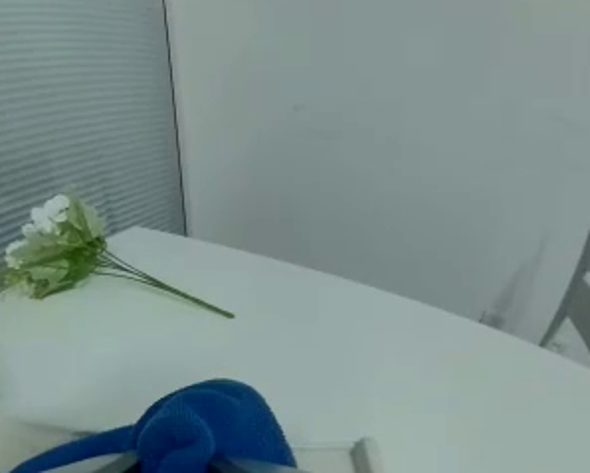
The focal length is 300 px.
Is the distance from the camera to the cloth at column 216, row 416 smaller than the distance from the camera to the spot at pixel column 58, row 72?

Yes.

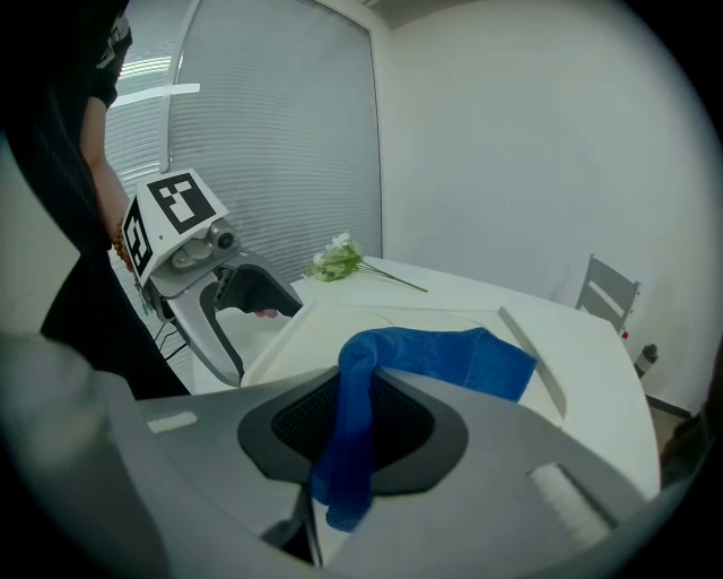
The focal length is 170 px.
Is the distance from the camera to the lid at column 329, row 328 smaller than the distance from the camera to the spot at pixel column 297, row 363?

No.

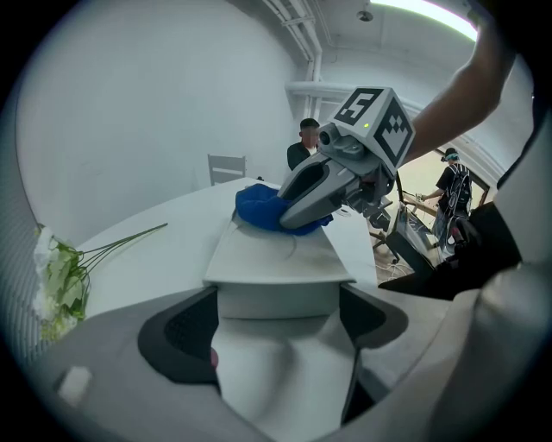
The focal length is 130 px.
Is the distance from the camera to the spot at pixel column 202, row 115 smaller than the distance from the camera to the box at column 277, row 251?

No.

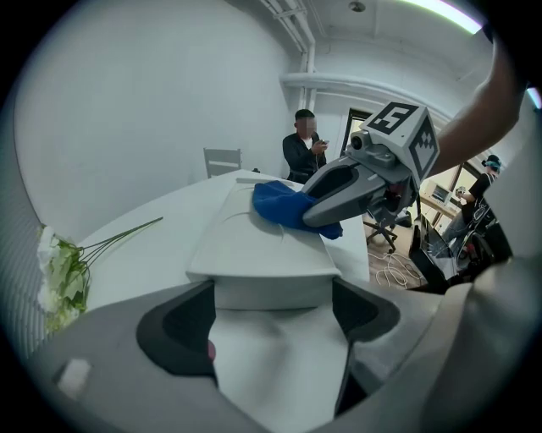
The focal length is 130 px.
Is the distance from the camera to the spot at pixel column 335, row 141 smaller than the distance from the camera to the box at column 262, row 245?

No.

